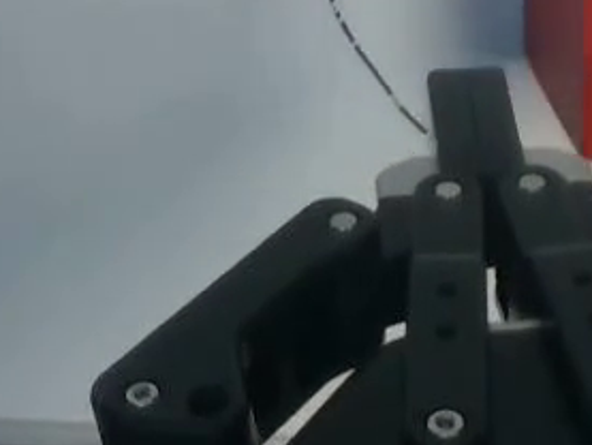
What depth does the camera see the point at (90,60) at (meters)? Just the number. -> 0.328
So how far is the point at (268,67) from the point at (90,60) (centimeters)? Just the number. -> 4.4
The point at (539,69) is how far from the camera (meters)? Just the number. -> 0.326
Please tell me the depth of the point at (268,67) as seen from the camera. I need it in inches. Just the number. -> 13.2
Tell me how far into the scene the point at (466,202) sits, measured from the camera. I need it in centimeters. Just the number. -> 19.0
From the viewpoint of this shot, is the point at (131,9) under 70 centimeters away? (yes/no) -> Yes
